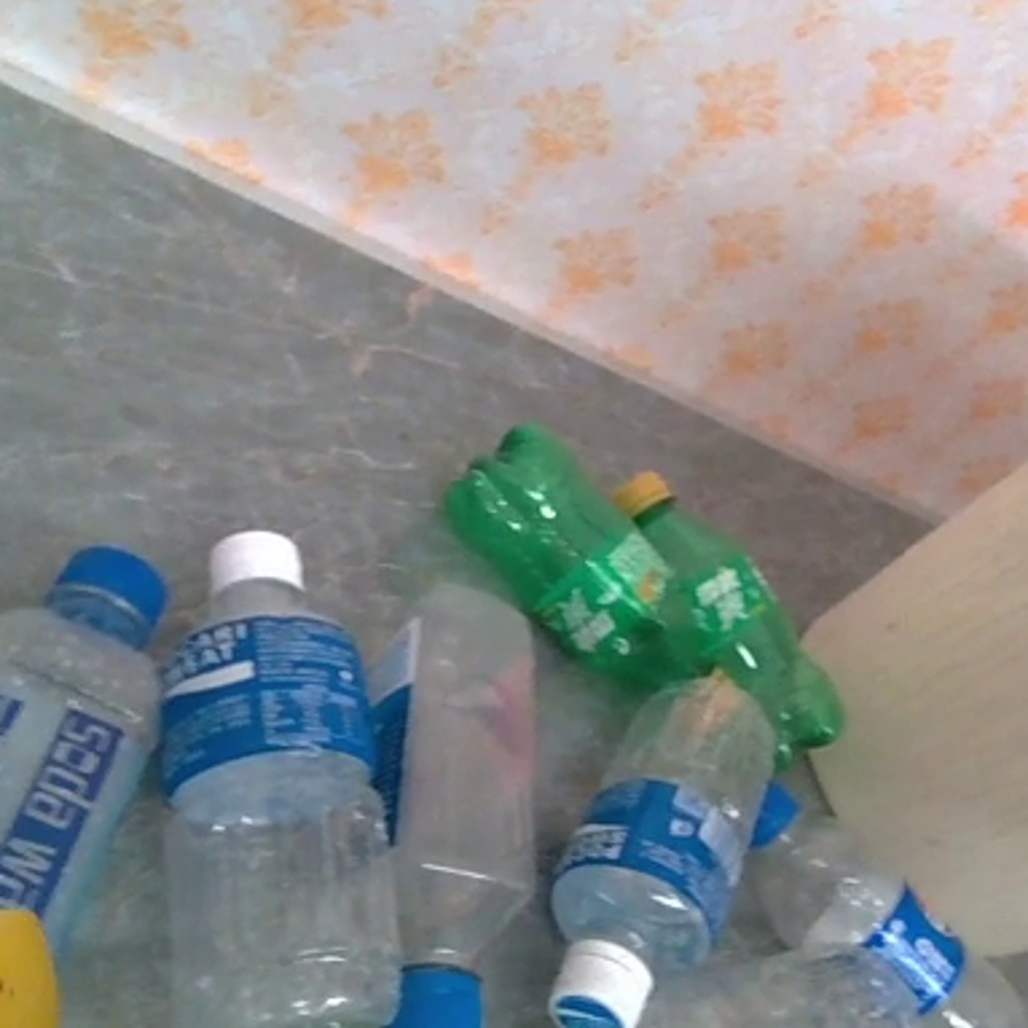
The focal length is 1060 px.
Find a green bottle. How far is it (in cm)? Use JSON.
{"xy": [742, 634], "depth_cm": 49.9}
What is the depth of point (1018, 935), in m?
0.542
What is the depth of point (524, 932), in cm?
39.6
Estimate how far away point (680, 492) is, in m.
0.636
